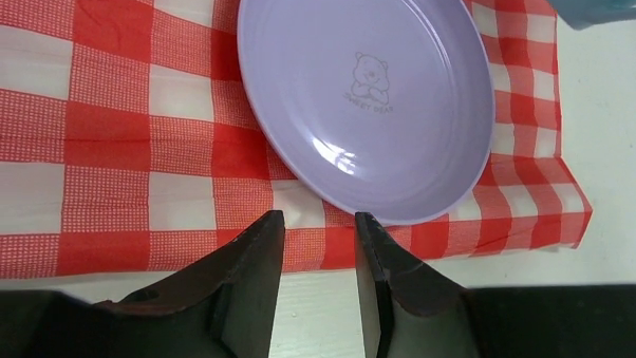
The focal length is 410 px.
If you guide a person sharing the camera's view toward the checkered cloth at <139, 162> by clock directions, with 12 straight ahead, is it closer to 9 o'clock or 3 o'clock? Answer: 9 o'clock.
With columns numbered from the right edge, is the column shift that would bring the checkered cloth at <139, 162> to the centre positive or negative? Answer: Negative.
